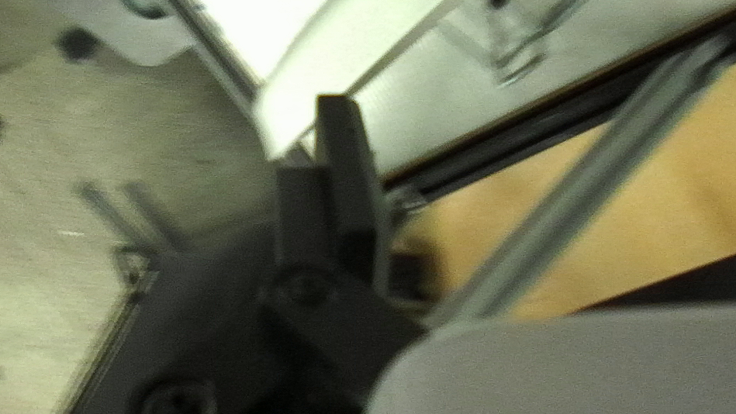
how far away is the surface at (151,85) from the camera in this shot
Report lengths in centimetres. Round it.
161 cm
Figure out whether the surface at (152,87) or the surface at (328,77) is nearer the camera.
the surface at (328,77)
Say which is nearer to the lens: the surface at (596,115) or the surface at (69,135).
the surface at (596,115)
